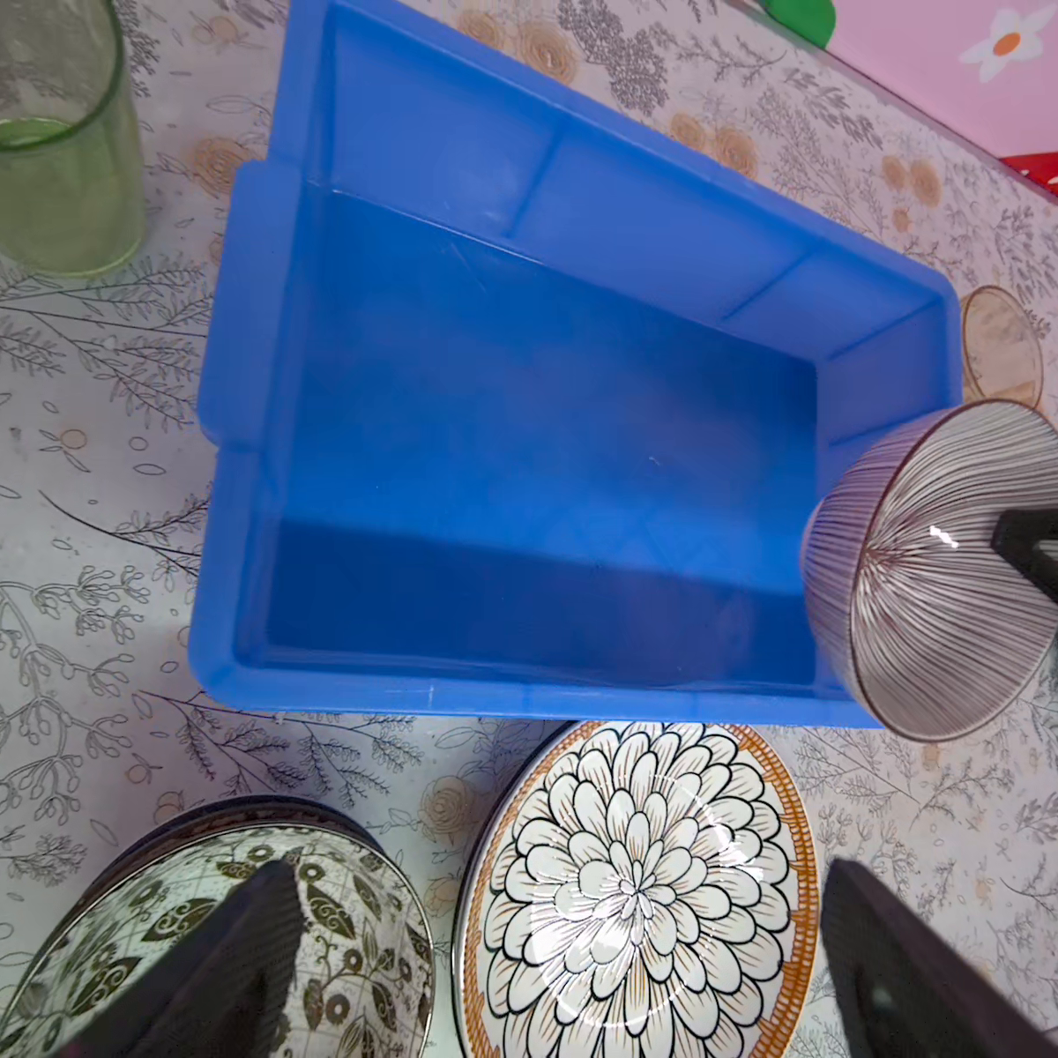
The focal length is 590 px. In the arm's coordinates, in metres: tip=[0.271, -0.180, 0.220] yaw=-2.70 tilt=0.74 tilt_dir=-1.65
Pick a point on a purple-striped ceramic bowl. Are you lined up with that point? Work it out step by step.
Purple-striped ceramic bowl: at (933, 626)
Spot straight below the gripper: (373, 737)
Offset right in the picture: about 0.202 m
Offset up in the picture: about 0.047 m
Picture right, in the arm's axes = (cos(yaw), sin(yaw)) = (cos(-2.70), sin(-2.70)) = (-0.904, -0.427)
Picture up, in the arm's axes = (-sin(yaw), cos(yaw)) = (0.427, -0.904)
Move = offset right * picture right + offset up * picture up = 0.202 * (-0.904, -0.427) + 0.047 * (0.427, -0.904) = (-0.163, -0.129) m
New position = tip + move = (0.271, -0.180) + (-0.163, -0.129) = (0.108, -0.309) m
Length of the move = sqrt((-0.163)^2 + (-0.129)^2) = 0.208 m
Lined up (within 0.02 m)? 0.208 >= 0.02, so no
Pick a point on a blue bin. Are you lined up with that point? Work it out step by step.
Blue bin: at (556, 361)
Spot straight below the gripper: (373, 737)
Offset right in the picture: about 0.091 m
Offset up in the picture: about 0.192 m
Picture right, in the arm's axes = (cos(yaw), sin(yaw)) = (cos(-2.70), sin(-2.70)) = (-0.904, -0.427)
Picture up, in the arm's axes = (-sin(yaw), cos(yaw)) = (0.427, -0.904)
Move = offset right * picture right + offset up * picture up = 0.091 * (-0.904, -0.427) + 0.192 * (0.427, -0.904) = (0.000, -0.212) m
New position = tip + move = (0.271, -0.180) + (0.000, -0.212) = (0.271, -0.392) m
Length of the move = sqrt(0.000^2 + (-0.212)^2) = 0.212 m
Lined up (within 0.02 m)? 0.212 >= 0.02, so no
